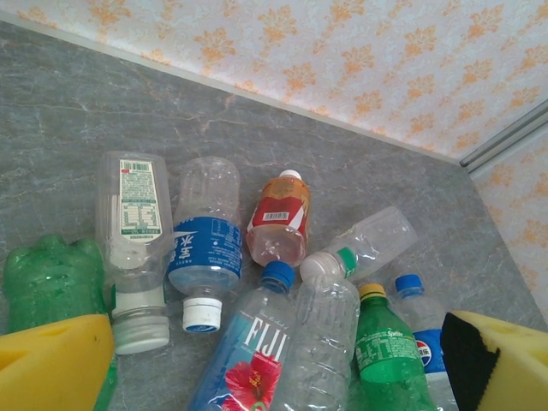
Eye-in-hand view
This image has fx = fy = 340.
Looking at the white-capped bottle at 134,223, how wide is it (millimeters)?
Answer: roughly 49 millimetres
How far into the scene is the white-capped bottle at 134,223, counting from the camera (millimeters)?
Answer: roughly 260 millimetres
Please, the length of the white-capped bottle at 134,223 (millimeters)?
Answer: roughly 162 millimetres
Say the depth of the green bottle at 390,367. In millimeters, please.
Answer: roughly 312 millimetres
